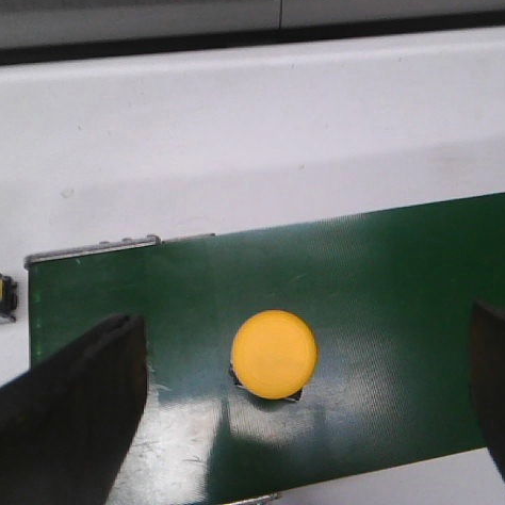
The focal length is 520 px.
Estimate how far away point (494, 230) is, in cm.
33.8
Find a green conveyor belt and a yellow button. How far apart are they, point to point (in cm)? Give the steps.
Green conveyor belt: at (385, 283), depth ≈ 32.1 cm
Yellow button: at (274, 358), depth ≈ 21.8 cm
Offset in the image plane ≈ 6.5 cm
Depth offset = 32.1 - 21.8 = 10.3 cm
Straight-line distance = √(offset in the image plane² + depth offset²) = √(6.5² + 10.3²) = 12.2 cm
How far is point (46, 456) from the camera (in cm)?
7.2
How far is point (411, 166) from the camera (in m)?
0.426
